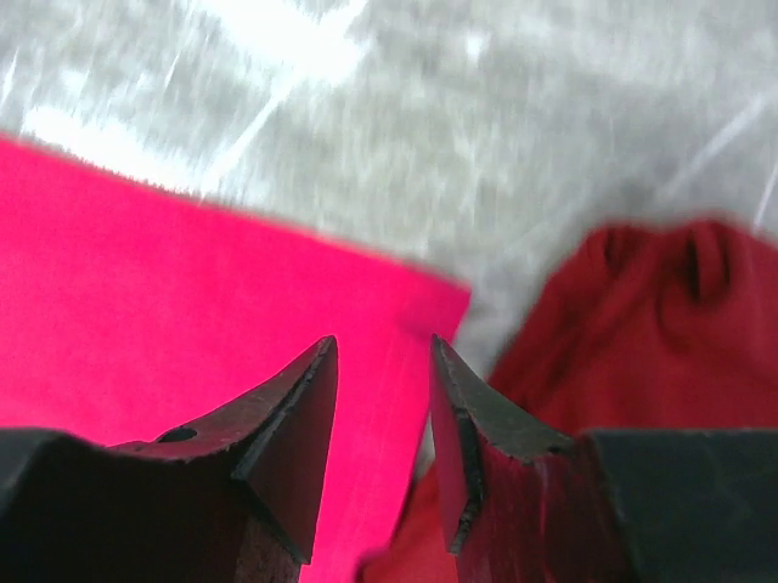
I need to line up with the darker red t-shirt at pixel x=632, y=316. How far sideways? Measured left/right from the fingertips, the darker red t-shirt at pixel x=632, y=316 sits 3.0 in right.
